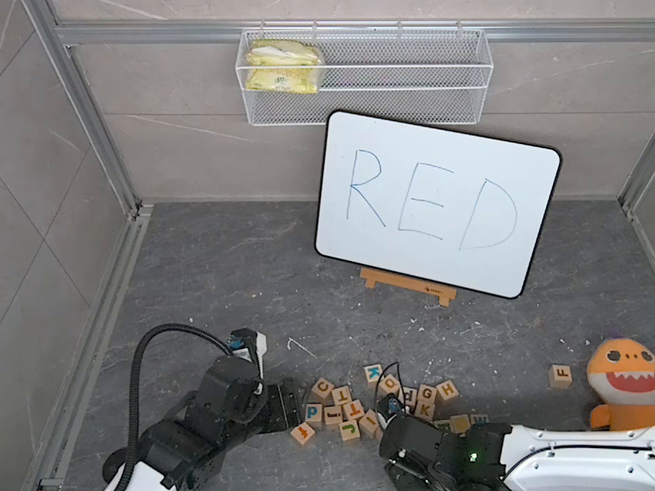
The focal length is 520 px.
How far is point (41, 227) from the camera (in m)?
0.936
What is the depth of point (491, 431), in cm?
60.3
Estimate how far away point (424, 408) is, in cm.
88.5
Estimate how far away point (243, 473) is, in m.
0.847
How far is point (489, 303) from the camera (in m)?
1.054
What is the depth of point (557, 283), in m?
1.091
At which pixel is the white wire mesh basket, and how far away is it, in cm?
(294, 75), 88.8 cm
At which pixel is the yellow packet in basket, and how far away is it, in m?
(283, 67), 0.888 m
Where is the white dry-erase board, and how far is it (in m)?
(401, 197), 0.981 m
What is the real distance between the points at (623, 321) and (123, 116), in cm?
110.6
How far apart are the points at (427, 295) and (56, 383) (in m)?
0.734
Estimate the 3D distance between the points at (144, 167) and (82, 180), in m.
0.173
